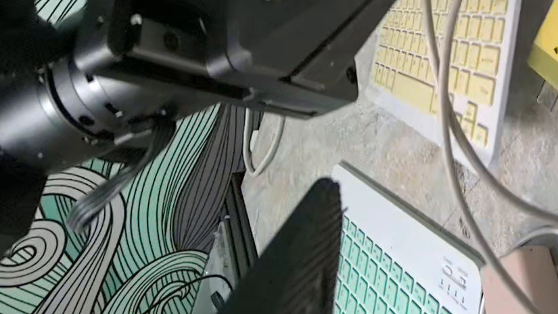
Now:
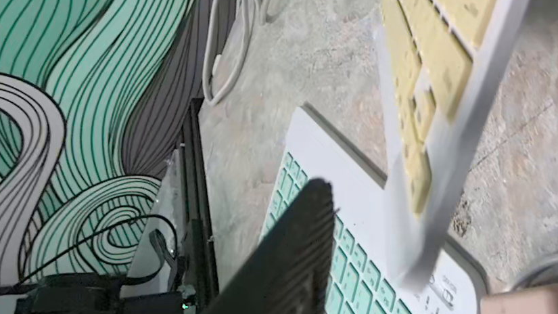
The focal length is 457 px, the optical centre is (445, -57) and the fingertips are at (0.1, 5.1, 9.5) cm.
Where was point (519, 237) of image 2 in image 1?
[505, 229]
